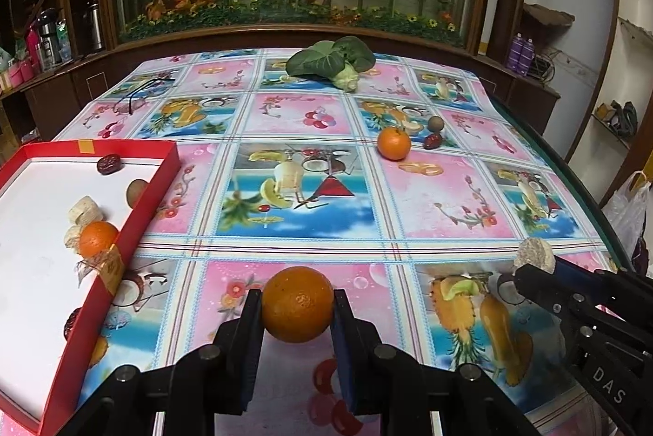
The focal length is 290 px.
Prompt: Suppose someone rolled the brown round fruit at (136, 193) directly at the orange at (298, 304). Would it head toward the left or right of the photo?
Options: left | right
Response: right

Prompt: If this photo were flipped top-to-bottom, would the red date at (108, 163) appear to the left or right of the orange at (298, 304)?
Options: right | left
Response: left

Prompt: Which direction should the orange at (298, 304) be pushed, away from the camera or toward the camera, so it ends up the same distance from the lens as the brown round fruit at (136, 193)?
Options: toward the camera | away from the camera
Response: away from the camera

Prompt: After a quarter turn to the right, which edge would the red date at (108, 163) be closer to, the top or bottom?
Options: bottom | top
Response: top

